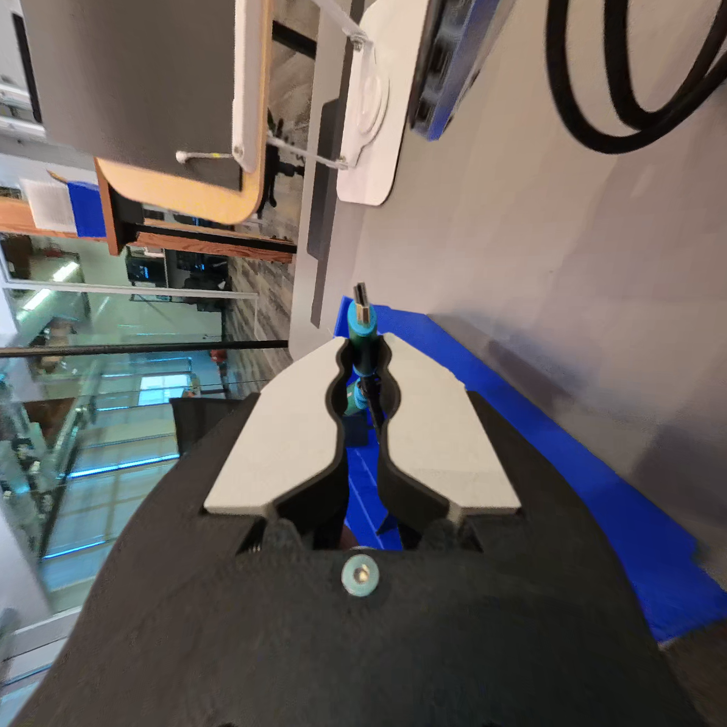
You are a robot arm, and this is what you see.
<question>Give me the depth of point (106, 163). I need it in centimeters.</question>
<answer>39.4</answer>
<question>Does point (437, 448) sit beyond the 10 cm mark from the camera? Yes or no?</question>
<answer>No.</answer>
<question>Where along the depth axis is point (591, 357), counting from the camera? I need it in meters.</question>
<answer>0.209</answer>
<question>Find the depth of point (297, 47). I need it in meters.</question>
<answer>1.606</answer>
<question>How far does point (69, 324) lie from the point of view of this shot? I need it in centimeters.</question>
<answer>443.8</answer>
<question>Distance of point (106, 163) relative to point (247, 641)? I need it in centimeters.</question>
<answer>55.9</answer>
